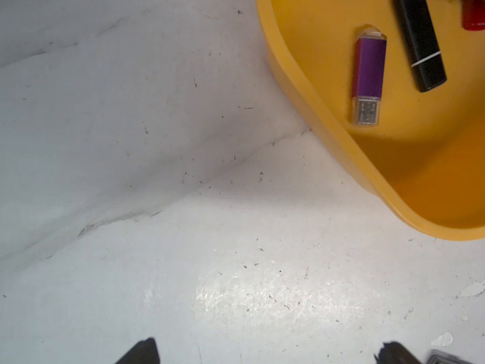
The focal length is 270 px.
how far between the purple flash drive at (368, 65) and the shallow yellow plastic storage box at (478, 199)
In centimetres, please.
9.2 cm
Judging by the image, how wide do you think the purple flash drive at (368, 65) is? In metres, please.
0.017 m
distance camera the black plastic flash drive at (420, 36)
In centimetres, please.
16.1 cm
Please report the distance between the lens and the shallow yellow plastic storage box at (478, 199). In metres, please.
0.141 m
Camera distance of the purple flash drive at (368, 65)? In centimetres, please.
15.9 cm
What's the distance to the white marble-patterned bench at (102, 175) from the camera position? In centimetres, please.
16.1 cm
